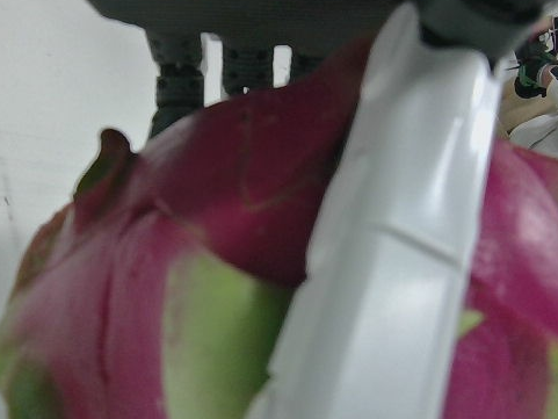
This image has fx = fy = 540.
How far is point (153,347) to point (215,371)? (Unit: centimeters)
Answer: About 0.9 centimeters.
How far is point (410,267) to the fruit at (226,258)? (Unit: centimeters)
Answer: About 2.5 centimeters.
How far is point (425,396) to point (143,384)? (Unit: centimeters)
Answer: About 3.6 centimeters.
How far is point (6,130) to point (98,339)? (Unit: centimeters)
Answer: About 39.5 centimeters.
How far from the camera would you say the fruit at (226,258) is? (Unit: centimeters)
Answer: 7.5 centimeters from the camera.
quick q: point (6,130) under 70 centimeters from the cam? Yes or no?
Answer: Yes
